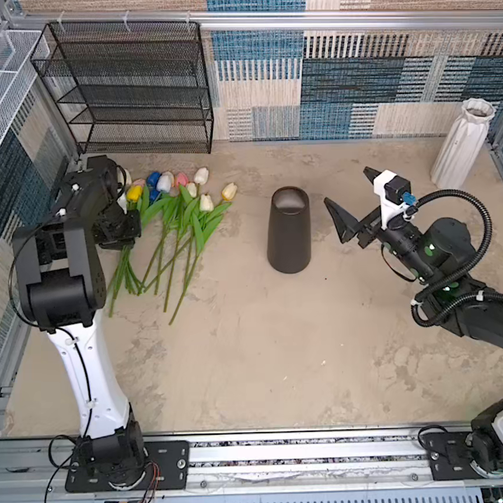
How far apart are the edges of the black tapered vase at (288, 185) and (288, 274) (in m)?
0.223
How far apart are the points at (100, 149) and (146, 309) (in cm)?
51.3
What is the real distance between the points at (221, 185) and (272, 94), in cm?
28.0
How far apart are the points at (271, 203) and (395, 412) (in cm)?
44.3
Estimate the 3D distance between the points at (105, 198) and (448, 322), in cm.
58.2
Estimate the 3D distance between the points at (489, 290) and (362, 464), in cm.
38.3
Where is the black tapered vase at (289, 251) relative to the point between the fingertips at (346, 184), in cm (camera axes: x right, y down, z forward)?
-9.1, 14.7, 20.1
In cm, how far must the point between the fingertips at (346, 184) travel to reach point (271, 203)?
15.6
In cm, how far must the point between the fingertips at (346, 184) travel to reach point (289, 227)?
18.2
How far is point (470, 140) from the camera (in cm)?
99.3
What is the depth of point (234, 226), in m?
1.061
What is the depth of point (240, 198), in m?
1.108
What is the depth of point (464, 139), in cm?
100.2
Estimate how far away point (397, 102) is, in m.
1.204
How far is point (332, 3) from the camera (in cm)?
97.3
